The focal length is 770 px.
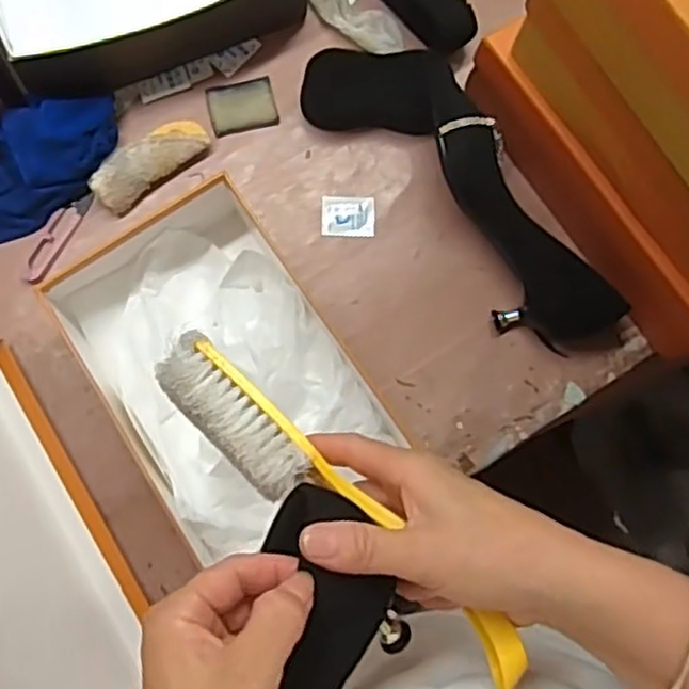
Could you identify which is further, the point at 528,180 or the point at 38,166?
the point at 528,180

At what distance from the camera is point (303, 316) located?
0.577 m

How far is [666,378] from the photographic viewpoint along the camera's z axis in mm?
1293

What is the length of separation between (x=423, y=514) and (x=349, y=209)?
0.337 m

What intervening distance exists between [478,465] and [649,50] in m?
0.330

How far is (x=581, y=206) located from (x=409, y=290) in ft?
0.493

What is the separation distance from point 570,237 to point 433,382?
0.171 m

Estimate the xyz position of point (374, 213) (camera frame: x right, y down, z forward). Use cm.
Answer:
(2.5, -11.5, 65.4)

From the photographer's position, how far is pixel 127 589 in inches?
23.36

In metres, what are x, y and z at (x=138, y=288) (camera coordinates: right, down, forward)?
(-0.168, -0.048, 0.609)

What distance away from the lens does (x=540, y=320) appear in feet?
2.042

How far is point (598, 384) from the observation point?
65.1 centimetres

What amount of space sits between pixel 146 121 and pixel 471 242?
30.2cm

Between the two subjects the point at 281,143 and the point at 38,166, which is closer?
the point at 38,166

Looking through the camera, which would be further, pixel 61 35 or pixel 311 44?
pixel 311 44

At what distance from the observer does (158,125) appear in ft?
2.121

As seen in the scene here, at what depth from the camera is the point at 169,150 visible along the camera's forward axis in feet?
2.063

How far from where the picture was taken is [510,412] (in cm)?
64.0

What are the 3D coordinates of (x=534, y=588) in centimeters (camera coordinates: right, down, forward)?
(8.2, 10.4, 36.0)

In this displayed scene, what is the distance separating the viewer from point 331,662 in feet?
1.232

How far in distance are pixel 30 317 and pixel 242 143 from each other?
0.234m
